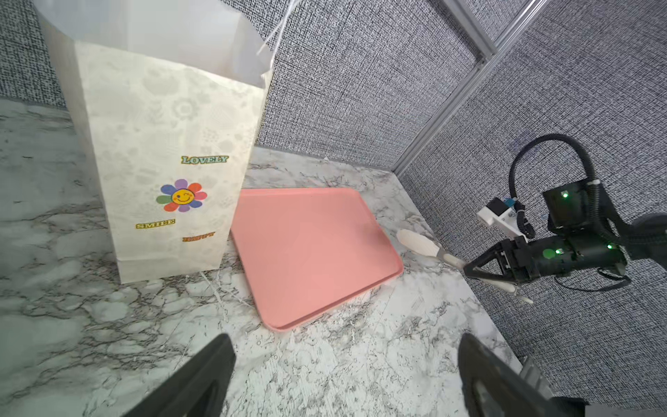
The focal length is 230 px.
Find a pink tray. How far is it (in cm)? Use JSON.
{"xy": [313, 245], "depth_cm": 49.1}
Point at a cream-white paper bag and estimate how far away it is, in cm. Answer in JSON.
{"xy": [163, 73], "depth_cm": 16.0}
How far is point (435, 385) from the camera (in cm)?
44.5
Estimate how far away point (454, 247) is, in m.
0.843
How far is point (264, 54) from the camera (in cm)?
28.2
